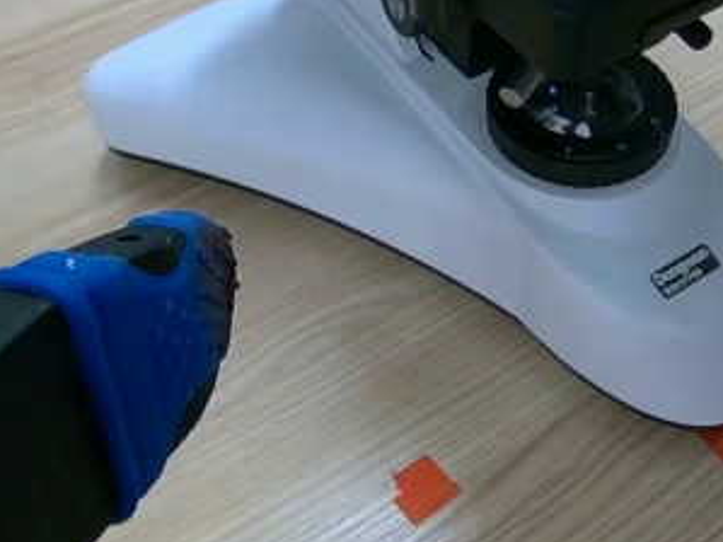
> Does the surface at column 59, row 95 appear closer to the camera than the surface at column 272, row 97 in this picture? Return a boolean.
false
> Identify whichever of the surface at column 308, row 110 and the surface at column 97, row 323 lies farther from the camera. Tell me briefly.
The surface at column 308, row 110 is deeper.
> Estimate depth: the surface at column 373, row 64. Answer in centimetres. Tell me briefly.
Looks like 36.3 centimeters.
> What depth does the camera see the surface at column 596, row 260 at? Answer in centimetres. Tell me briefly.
The depth is 29.9 centimeters.
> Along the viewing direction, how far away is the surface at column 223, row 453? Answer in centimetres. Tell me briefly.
Roughly 34.1 centimeters from the viewpoint.
